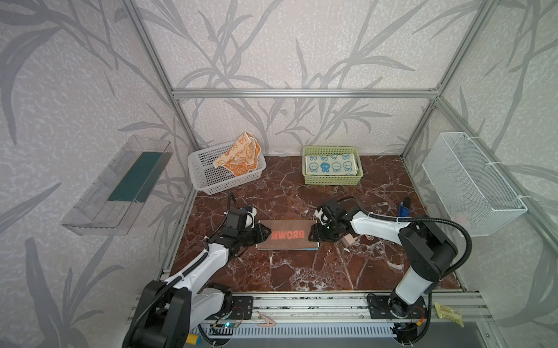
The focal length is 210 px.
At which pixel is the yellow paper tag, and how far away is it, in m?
(443, 312), 0.735 m
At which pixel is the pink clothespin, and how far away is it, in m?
(271, 323), 0.720 m
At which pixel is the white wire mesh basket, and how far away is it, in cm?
(469, 200), 80.7 cm
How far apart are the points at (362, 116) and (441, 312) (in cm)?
87.1
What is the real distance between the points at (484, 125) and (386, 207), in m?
0.488
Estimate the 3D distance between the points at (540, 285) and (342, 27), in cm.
101.5
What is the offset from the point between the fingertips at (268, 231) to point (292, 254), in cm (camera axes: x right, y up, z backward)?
10.1, -9.7, -0.7
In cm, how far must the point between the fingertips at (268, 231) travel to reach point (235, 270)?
19.4
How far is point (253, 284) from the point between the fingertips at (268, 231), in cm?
20.0
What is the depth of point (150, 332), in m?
0.407
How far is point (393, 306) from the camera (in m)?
0.676
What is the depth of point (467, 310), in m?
0.754
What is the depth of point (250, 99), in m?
1.023
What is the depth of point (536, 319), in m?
0.607
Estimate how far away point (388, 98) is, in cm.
102.4
